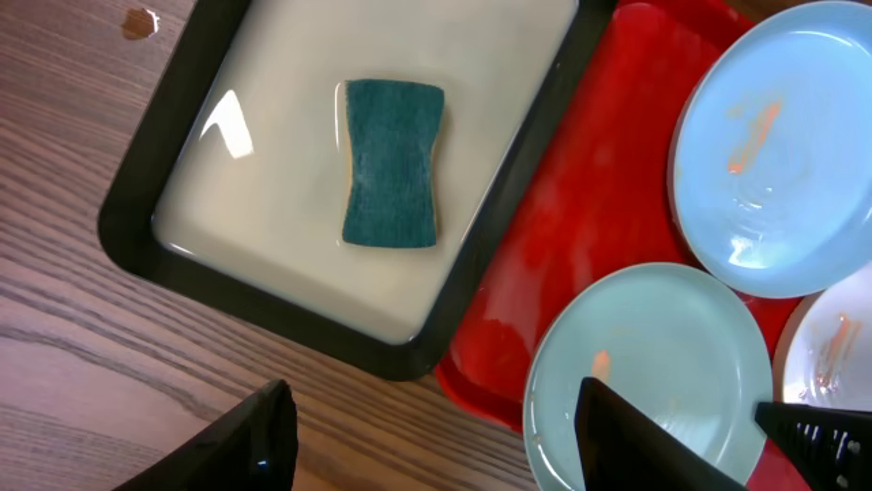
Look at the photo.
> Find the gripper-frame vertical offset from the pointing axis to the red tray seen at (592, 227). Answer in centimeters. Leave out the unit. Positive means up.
-4.5
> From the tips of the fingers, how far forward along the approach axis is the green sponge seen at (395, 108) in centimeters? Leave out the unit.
17.3
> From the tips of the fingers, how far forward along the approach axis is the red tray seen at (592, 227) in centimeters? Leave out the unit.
19.7
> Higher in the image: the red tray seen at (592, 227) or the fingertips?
the red tray seen at (592, 227)
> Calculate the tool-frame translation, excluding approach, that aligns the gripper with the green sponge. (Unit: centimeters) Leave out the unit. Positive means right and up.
[-2.1, 3.5]
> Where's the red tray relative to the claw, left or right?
right
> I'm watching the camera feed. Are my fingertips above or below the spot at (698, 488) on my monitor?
above
